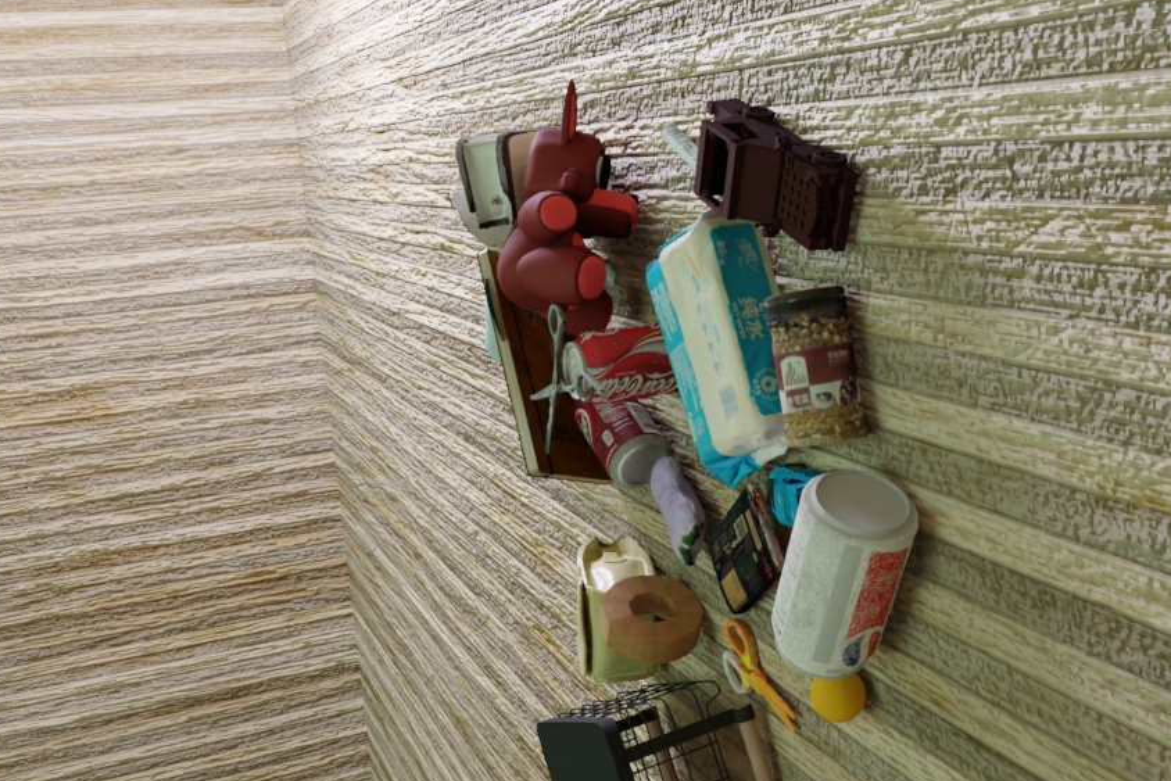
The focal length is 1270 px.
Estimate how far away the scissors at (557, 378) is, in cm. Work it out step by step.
Edges: (555, 304), (546, 454)
Physical size across the line of sight: about 13.2 cm
Size in pixels = sqrt((555 - 546)^2 + (454 - 304)^2) = 150 px
Distance from the camera = focal length * physical size / size in pixels = 1270 * 13.2 / 150 = 111.8 cm
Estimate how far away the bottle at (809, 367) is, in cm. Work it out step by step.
Edges: (802, 289), (828, 444)
Physical size across the line of sight: about 10.9 cm
Size in pixels = sqrt((828 - 802)^2 + (444 - 289)^2) = 157 px
Distance from the camera = focal length * physical size / size in pixels = 1270 * 10.9 / 157 = 88.2 cm
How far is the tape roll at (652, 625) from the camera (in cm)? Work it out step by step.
Edges: (602, 615), (704, 615)
Physical size across the line of sight: about 9.5 cm
Size in pixels = 704 - 602 = 102 px
Distance from the camera = focal length * physical size / size in pixels = 1270 * 9.5 / 102 = 118.3 cm
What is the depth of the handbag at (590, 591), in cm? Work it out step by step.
Edges: (614, 540), (618, 684)
Physical size across the line of sight: about 14.6 cm
Size in pixels = sqrt((618 - 614)^2 + (684 - 540)^2) = 144 px
Distance from the camera = focal length * physical size / size in pixels = 1270 * 14.6 / 144 = 128.8 cm
